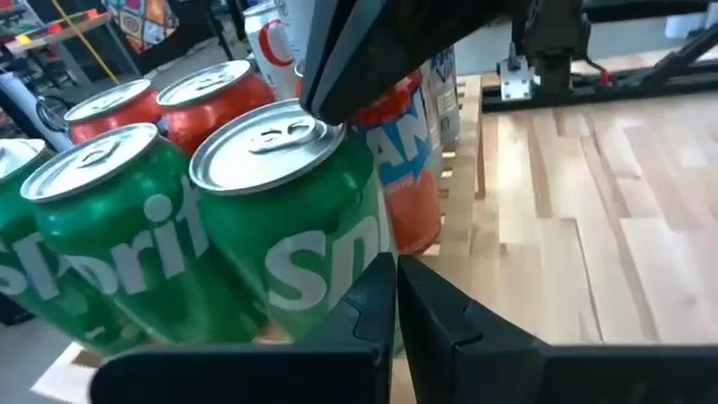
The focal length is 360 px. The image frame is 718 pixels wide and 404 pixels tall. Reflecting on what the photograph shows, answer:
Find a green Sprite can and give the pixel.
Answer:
(286, 213)

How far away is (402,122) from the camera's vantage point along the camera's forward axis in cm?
16.7

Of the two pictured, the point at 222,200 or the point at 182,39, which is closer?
the point at 222,200

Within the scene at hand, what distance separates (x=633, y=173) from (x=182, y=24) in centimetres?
516.1

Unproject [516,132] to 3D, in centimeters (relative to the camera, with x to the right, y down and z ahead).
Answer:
(25.4, -11.9, 59.6)

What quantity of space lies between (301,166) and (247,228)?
25mm

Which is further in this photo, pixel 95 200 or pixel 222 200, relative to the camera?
pixel 95 200

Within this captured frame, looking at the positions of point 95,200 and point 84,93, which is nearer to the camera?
point 95,200

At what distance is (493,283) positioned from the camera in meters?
0.39

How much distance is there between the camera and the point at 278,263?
113 mm

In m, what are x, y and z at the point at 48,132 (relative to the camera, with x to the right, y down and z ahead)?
(-2.237, -0.516, 2.565)

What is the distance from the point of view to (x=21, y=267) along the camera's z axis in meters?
0.17

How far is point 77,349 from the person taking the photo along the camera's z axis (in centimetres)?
24.0

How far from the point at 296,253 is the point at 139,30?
5.36 meters

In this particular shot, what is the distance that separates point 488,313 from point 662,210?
1.540 feet

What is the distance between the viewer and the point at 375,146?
0.551 ft

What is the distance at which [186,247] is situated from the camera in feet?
0.51

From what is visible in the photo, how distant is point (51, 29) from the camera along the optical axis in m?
3.04

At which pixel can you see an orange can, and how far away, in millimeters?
(410,168), 183 millimeters
